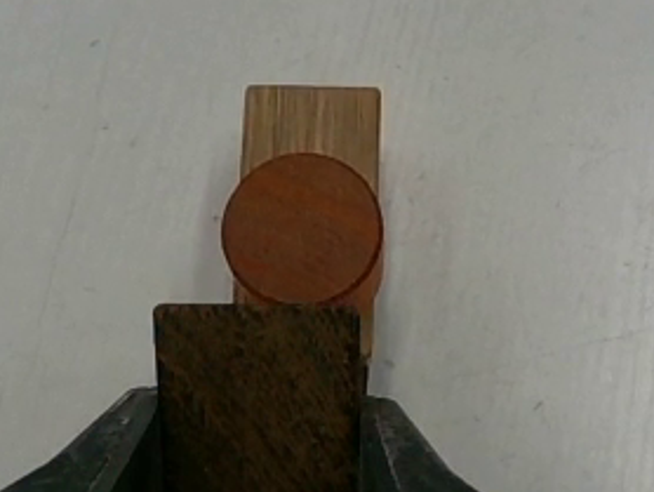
Q1. Is the distance from the camera to the tan block at 311,121 greater than the distance to the dark brown block at 257,474? Reply YES or NO.
A1. YES

Q2. How far does the camera sit from the spot at pixel 476,95?
A2. 25.0 cm

Q3. Estimate the distance that separates the dark brown block at 257,474 and the reddish-brown cylinder at 304,229.
A3. 4.7 cm

Q4. Guess how far the reddish-brown cylinder at 304,229 is from the lens.
A4. 16.6 cm

Q5. Could you estimate how far the spot at pixel 441,147 is from the camera?
A5. 24.7 cm

